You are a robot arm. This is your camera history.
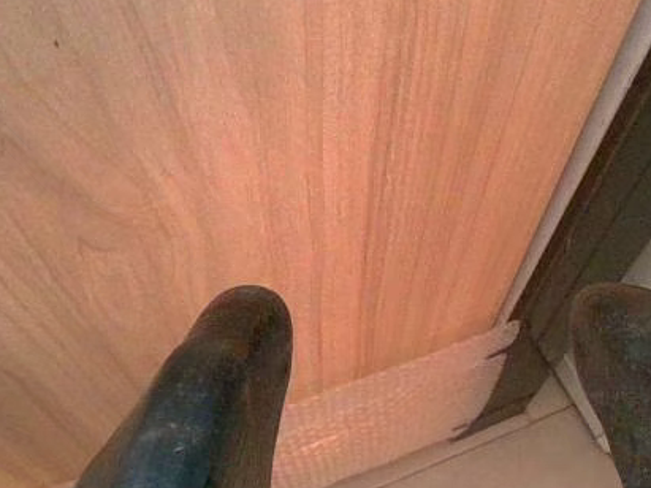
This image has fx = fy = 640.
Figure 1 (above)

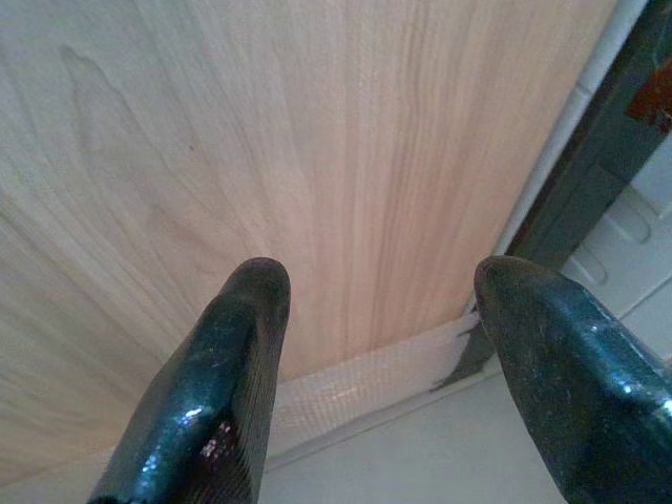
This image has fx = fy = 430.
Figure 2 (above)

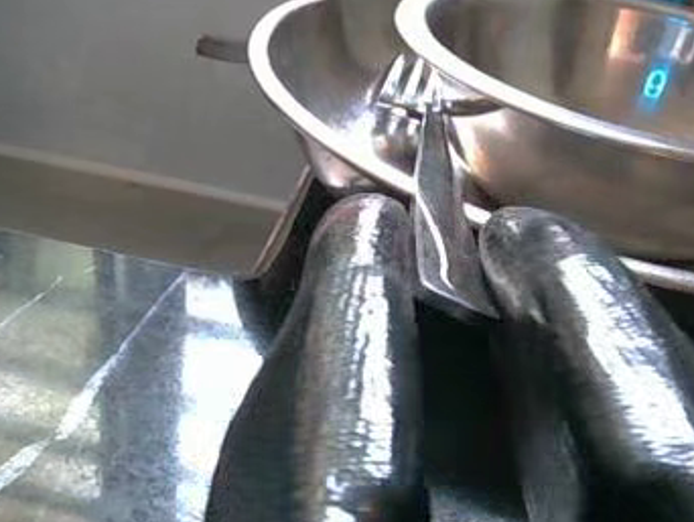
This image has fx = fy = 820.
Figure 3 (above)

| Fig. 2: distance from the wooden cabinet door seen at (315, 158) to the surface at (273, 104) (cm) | 4.2 |
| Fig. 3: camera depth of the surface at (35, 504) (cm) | 11.9 |
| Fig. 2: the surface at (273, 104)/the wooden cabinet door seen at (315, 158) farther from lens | wooden cabinet door seen at (315, 158) |
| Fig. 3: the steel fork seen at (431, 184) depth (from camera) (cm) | 12.9 |
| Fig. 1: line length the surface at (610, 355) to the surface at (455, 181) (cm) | 25.4 |
